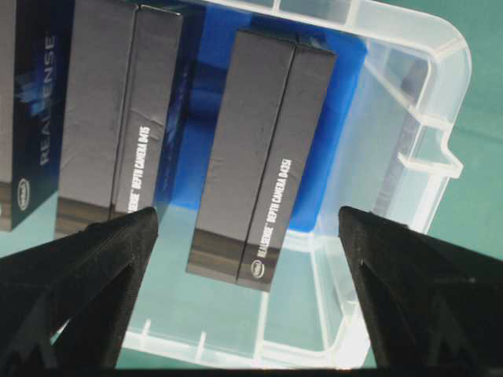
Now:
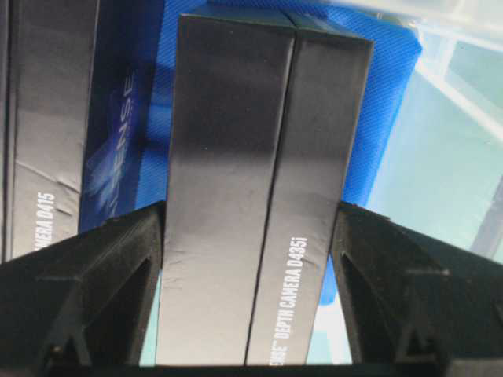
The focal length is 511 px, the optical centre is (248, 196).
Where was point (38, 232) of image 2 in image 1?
[138, 150]
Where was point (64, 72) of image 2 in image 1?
[160, 58]
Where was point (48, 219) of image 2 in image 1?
[144, 142]
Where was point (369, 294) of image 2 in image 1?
on the gripper
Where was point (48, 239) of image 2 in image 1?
[143, 155]
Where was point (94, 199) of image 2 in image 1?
[167, 135]
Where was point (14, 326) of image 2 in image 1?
on the gripper
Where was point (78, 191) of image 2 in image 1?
[163, 126]
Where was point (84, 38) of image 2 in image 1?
[173, 40]
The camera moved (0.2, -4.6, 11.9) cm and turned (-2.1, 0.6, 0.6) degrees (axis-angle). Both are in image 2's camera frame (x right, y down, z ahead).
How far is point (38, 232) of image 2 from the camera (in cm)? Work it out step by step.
Same point in image 1: (138, 150)
Lens distortion: small
With the camera's turn undone = (138, 150) rotated by (2.1, -0.6, -0.6) degrees = (131, 132)
Shift in y = 132 - 232 = -100 px
Pixels from centre = 132 - 196 = -64 px
Depth = (focal length · move down - pixels from centre · move ahead) / shift = (511 · (-4.6) - (-64) · 11.9) / (-100) = (-2350.6 - (-761.6)) / (-100) = -1589 / (-100) = 15.9 cm
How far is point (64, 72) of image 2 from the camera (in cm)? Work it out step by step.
Same point in image 1: (160, 58)
Lens distortion: small
With the camera's turn undone = (160, 58) rotated by (2.1, -0.6, -0.6) degrees = (152, 38)
Shift in x = 152 - 64 = 88 px
Pixels from centre = 152 - 248 = -96 px
Depth = (focal length · move right - pixels from centre · move ahead) / shift = (511 · 0.2 - (-96) · 11.9) / 88 = (102.2 - (-1142.4)) / 88 = 1244.6 / 88 = 14.1 cm
